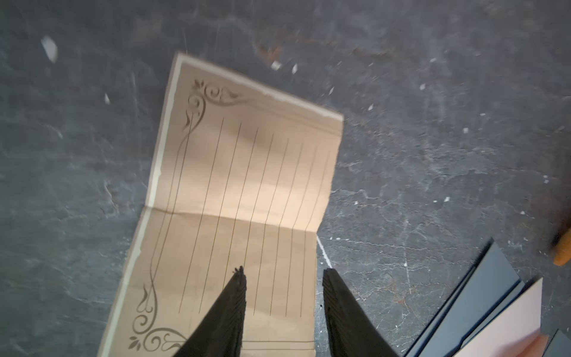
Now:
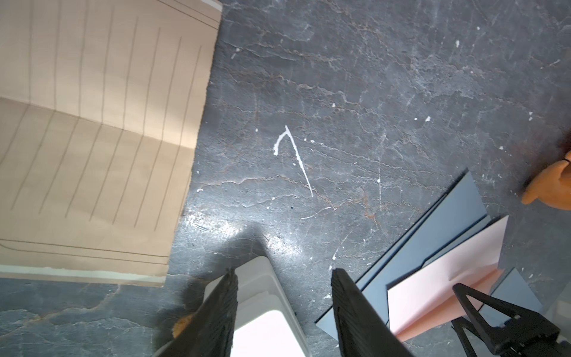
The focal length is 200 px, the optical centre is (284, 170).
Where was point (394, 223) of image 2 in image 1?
[426, 304]
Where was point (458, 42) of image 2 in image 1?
[465, 129]
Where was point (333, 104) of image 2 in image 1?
[355, 202]
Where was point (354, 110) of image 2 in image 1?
[376, 204]
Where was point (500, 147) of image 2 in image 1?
[522, 212]
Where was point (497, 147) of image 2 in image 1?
[518, 213]
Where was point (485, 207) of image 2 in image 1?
[516, 272]
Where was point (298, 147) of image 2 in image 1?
[325, 246]
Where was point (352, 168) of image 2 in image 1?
[378, 257]
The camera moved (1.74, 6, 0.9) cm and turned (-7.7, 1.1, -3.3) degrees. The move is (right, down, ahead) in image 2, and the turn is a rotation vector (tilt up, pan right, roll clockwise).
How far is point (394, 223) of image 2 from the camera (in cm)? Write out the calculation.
In image 1: (426, 304)
Lens distortion: small, but non-square pixels can throw off triangulation
Estimated depth: about 23.7 cm
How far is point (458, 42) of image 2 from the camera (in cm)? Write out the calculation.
In image 1: (465, 129)
Lens distortion: small, but non-square pixels can throw off triangulation
Estimated depth: about 19.3 cm
